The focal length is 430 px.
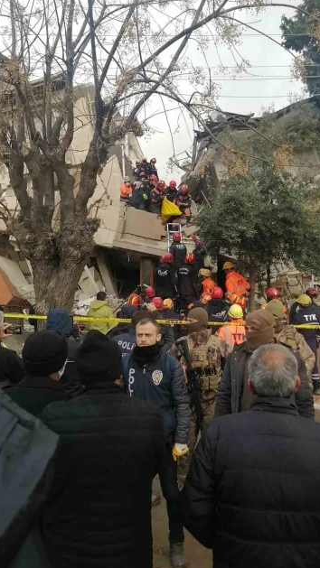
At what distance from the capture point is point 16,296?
11.1 m

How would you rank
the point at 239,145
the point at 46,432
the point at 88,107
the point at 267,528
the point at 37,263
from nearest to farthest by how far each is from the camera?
the point at 46,432 → the point at 267,528 → the point at 37,263 → the point at 88,107 → the point at 239,145

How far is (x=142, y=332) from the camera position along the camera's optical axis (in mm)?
3337

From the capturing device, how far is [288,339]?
14.1 feet

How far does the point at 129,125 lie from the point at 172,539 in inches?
227

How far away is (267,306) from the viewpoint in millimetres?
4461

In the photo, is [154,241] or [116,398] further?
[154,241]

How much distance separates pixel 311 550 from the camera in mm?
1702

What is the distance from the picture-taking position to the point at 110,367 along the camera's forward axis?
216 cm

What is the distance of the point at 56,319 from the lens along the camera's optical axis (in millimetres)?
4109

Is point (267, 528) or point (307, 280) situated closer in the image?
point (267, 528)

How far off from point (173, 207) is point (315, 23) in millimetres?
8850

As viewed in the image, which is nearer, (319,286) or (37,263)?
(37,263)

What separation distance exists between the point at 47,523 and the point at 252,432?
3.28 feet

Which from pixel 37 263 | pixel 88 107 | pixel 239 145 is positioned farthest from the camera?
pixel 239 145

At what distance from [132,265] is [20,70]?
8525 mm

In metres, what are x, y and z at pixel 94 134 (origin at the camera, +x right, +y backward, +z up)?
(-0.99, -6.49, 2.28)

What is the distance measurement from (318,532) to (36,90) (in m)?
8.22

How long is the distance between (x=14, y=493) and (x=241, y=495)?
3.77 feet

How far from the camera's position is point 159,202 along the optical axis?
15026mm

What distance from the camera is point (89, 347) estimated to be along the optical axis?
2.22 meters

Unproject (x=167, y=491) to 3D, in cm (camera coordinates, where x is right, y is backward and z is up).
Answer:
(6, -326, -158)

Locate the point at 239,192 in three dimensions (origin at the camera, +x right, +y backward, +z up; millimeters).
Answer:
(2139, -11573, 2469)
